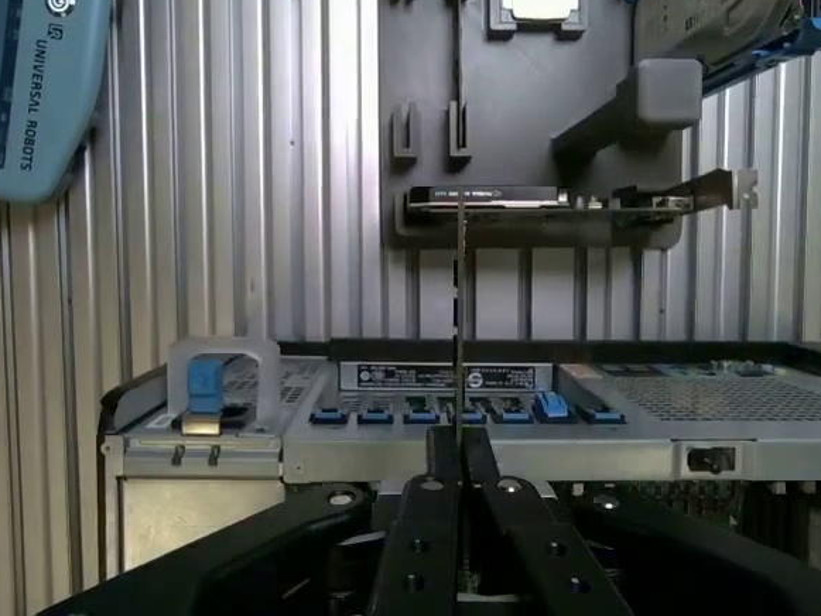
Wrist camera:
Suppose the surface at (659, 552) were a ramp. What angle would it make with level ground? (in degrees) 52
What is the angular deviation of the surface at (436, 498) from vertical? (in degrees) 2
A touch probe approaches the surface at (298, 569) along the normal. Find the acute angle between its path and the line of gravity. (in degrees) 49
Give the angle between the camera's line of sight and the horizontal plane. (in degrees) 85
